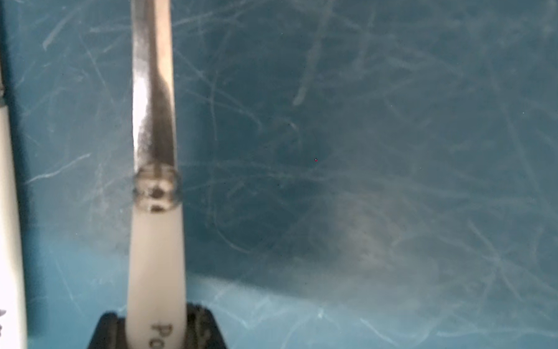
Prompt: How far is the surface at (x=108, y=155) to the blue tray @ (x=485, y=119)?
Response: The blue tray @ (x=485, y=119) lies at a distance from the surface at (x=108, y=155) of about 0.086 m.

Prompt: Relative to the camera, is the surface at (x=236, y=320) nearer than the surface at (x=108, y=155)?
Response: no

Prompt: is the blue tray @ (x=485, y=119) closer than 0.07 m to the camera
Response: no

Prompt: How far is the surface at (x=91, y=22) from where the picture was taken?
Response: In camera coordinates, the surface at (x=91, y=22) has a depth of 0.089 m.

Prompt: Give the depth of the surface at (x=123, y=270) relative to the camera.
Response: From the viewpoint of this photo, the surface at (x=123, y=270) is 0.115 m away.

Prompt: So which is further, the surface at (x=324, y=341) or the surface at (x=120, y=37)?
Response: Of the surface at (x=324, y=341) and the surface at (x=120, y=37), the one with the larger depth is the surface at (x=324, y=341).

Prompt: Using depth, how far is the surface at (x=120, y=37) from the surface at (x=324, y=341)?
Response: In the real scene, the surface at (x=120, y=37) and the surface at (x=324, y=341) are separated by 0.091 m, point to point.

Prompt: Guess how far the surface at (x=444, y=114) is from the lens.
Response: The camera sees the surface at (x=444, y=114) at a depth of 0.105 m.

